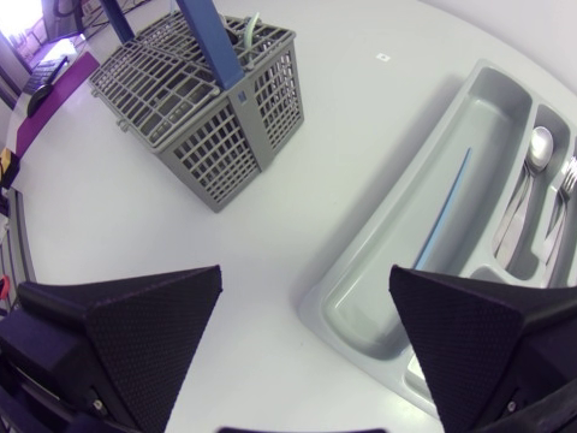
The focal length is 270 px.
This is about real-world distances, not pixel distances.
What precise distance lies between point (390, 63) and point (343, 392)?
396 millimetres

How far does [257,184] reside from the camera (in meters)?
0.28

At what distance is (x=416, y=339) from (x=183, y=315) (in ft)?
0.25

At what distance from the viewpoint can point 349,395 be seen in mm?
190

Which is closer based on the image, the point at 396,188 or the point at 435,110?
the point at 396,188

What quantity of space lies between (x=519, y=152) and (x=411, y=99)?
0.496 feet

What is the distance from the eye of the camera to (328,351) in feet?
0.68

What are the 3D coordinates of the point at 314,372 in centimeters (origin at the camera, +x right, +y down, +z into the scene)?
(1.9, 13.2, 20.3)

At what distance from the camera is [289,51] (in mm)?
191

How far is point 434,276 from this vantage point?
0.243ft

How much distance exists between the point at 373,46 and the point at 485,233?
1.044 feet

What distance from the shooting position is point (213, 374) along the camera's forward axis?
214 mm

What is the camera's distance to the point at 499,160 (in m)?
0.23

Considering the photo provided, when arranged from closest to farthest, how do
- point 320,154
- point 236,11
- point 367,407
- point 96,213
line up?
1. point 367,407
2. point 320,154
3. point 96,213
4. point 236,11

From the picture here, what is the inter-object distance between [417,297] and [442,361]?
2.3cm

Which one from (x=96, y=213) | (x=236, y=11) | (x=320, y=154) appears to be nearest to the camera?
(x=320, y=154)

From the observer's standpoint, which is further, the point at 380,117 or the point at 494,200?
the point at 380,117

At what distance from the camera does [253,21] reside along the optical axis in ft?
0.53

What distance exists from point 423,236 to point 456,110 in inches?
4.98

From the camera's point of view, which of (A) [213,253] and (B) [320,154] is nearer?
(A) [213,253]

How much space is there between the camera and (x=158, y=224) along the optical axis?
28.0cm

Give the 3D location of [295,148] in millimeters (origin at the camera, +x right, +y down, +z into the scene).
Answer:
(7, -73, 287)

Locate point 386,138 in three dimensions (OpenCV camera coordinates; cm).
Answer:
(10.5, -8.4, 27.4)
